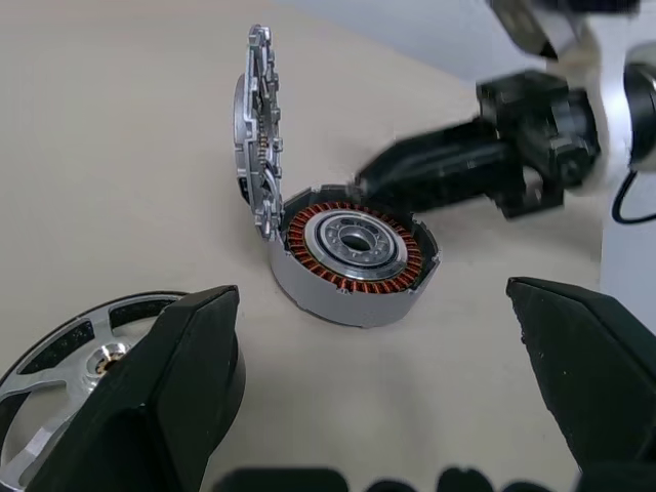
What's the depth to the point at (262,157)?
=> 169 mm, roughly.
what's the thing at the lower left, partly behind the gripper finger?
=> A silver spoked wheel with a black rim
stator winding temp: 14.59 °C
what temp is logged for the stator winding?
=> The stator winding is logged at 14.59 °C.
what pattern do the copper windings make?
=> They form a ring of short segments radiating around the centre.
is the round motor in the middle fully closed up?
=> No, it's open with its insides showing.
